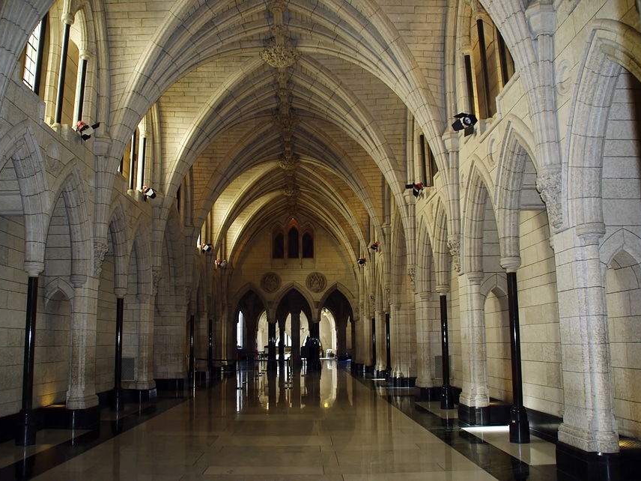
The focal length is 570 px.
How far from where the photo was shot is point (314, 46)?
15.8 metres

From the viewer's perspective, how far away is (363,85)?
57.2 ft

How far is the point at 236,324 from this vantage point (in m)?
37.4

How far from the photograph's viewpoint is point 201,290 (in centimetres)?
2622

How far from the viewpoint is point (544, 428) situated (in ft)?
33.1

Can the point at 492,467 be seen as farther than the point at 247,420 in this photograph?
No

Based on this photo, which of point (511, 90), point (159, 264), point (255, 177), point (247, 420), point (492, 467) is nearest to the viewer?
point (492, 467)

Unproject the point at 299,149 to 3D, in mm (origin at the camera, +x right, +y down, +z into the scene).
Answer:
(-899, -3952, 24630)

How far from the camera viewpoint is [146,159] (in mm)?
16707

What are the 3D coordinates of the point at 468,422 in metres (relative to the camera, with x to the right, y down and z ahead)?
(2.89, 3.55, 11.13)

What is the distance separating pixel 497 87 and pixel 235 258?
25.5 m

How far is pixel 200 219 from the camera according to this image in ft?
70.7

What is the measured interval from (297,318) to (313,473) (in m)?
33.0

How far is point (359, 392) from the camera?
59.1ft

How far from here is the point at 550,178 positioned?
7447mm

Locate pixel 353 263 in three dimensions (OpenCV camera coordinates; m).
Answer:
(2.00, 1.41, 34.97)

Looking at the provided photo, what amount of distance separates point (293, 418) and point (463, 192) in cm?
600

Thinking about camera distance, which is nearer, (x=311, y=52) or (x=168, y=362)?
(x=311, y=52)

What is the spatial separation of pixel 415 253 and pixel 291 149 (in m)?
9.99

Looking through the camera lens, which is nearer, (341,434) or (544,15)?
(544,15)

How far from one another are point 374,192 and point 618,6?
16511mm

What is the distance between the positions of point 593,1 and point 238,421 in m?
9.53

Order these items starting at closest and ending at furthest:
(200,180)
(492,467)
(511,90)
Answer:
1. (492,467)
2. (511,90)
3. (200,180)
